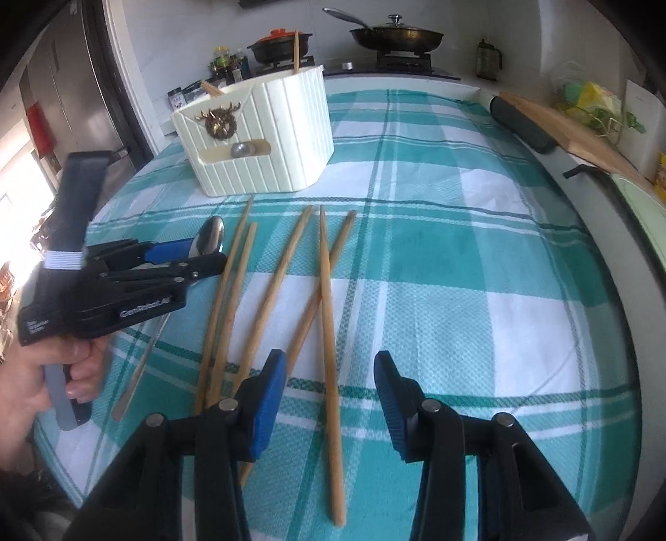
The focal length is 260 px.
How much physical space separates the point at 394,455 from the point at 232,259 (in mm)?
191

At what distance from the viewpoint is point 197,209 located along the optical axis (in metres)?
0.276

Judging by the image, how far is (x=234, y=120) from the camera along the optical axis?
195 mm

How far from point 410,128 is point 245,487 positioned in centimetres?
47.3

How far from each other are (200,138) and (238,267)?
161mm

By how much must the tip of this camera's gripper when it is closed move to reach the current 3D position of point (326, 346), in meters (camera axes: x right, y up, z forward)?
(-0.002, 0.001, 0.021)

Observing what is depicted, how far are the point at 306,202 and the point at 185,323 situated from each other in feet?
0.524

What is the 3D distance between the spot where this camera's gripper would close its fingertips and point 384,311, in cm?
5.2

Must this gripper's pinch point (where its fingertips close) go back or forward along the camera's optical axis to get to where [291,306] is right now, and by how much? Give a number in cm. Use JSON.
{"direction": "forward", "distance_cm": 4.5}

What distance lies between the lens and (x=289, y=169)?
9.35 inches

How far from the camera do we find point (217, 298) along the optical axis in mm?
185

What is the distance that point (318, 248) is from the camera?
20.5 centimetres

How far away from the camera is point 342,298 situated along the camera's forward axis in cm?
17.2

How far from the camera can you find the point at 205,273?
0.187 m

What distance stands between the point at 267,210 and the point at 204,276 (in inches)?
3.92

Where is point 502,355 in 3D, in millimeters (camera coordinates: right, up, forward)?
(108, -42, 129)

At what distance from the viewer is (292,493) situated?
0.102 m

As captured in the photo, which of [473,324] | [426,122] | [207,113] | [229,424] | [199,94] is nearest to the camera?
[229,424]

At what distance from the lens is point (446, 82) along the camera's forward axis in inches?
17.05

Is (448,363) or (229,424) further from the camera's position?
(448,363)

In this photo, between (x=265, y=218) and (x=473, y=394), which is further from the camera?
(x=265, y=218)

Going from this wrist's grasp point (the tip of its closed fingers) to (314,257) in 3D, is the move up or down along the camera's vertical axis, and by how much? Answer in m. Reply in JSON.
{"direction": "up", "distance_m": 0.060}

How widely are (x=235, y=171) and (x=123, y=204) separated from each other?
13.20 inches

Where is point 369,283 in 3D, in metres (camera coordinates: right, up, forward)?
(0.028, 0.003, 0.177)

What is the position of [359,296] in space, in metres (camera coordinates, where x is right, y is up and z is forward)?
(0.020, -0.005, 0.172)

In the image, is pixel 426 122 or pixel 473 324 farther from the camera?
pixel 426 122

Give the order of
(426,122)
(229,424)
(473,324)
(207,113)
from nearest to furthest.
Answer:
(229,424) < (473,324) < (207,113) < (426,122)
